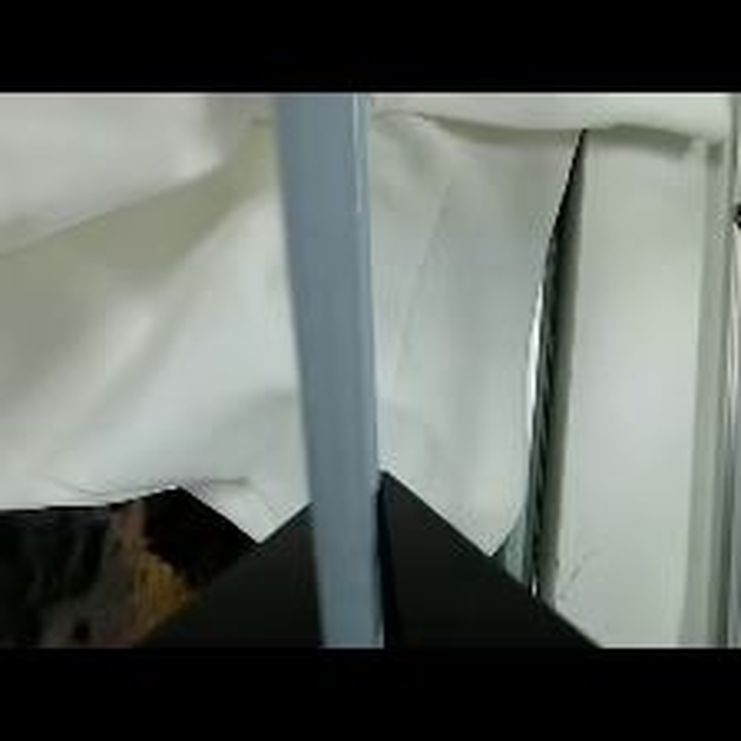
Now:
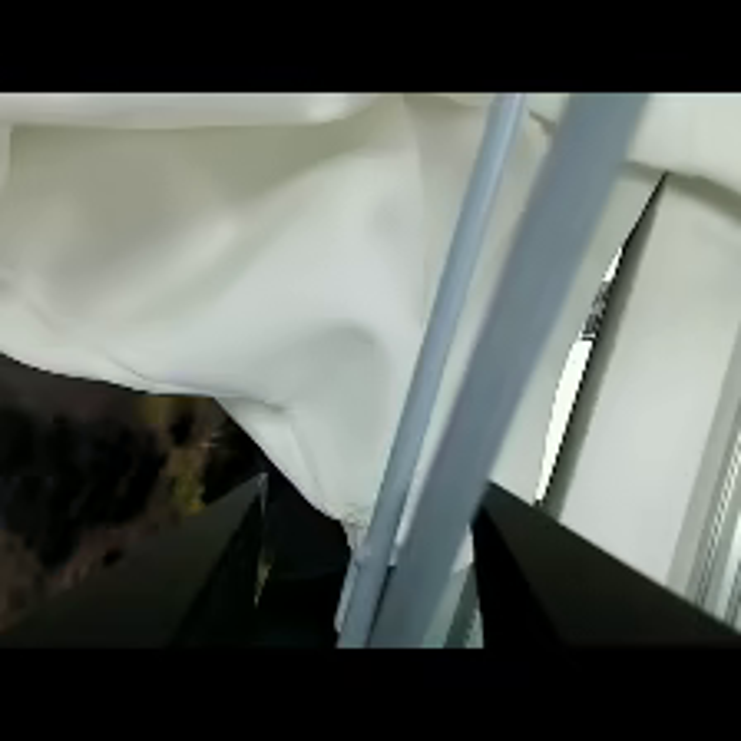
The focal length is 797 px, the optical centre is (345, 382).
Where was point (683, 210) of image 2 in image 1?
[612, 160]
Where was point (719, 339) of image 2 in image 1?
[685, 280]
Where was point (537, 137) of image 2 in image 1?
[437, 137]
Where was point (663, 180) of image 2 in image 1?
[583, 137]
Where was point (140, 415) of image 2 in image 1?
[113, 525]
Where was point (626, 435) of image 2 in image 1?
[612, 404]
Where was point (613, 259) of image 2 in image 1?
[551, 233]
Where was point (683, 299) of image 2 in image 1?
[635, 251]
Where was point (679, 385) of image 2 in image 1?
[655, 339]
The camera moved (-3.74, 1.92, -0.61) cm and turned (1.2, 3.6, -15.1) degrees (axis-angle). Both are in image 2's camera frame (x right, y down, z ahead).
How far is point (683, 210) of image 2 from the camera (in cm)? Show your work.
Match in image 1: (612, 160)
Lens distortion: small
With the camera's turn undone = (612, 160) rotated by (-1.2, -3.6, 15.1) degrees = (602, 251)
Disparity in x = 602 − 683 = -81 px
Pixels from centre = 602 − 345 = 257 px
Depth = (focal length × move right − pixels from centre × move ahead) ÷ disparity = (797 × (-3.74) − 257 × (-0.61)) ÷ (-81) = (-2980.78 − (-156.77)) ÷ (-81) = -2824.01 ÷ (-81) = 34.9 cm
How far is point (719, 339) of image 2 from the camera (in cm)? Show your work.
Match in image 1: (685, 280)
Lens distortion: small
With the camera's turn undone = (685, 280) rotated by (-1.2, -3.6, 15.1) degrees = (640, 382)
Disparity in x = 640 − 719 = -79 px
Pixels from centre = 640 − 345 = 295 px
Depth = (focal length × move right − pixels from centre × move ahead) ÷ disparity = (797 × (-3.74) − 295 × (-0.61)) ÷ (-79) = (-2980.78 − (-179.95)) ÷ (-79) = -2800.83 ÷ (-79) = 35.5 cm
